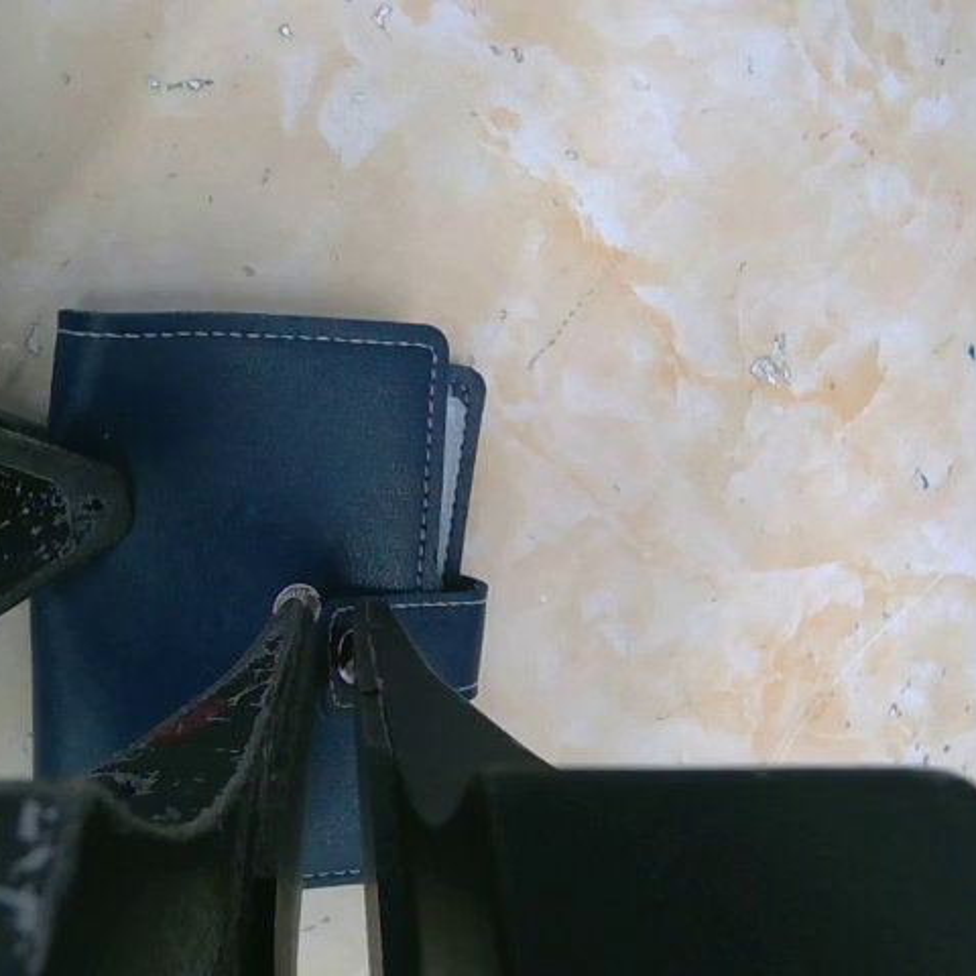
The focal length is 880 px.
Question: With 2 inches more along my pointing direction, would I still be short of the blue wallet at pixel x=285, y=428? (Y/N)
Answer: N

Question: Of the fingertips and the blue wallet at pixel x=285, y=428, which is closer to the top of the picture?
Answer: the blue wallet at pixel x=285, y=428

